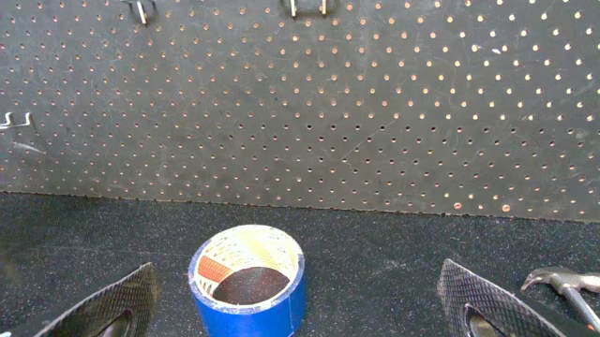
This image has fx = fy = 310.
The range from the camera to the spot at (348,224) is 347 mm.
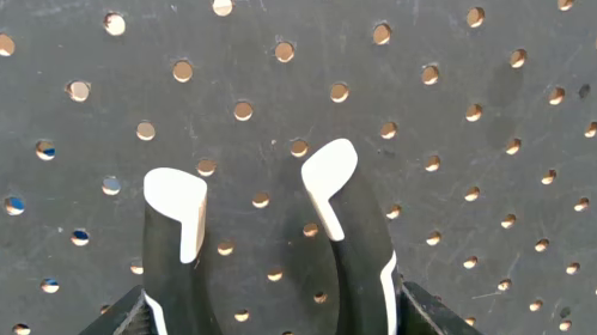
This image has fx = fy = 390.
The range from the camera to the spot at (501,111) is 118 mm.
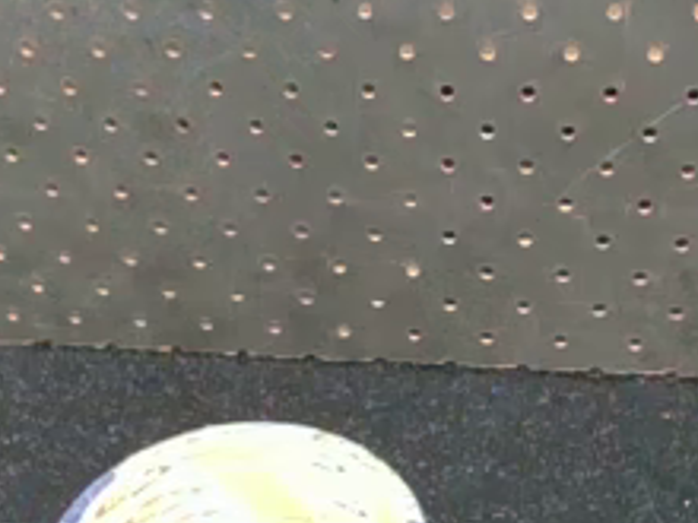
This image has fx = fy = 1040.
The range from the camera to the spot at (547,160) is 331 mm.
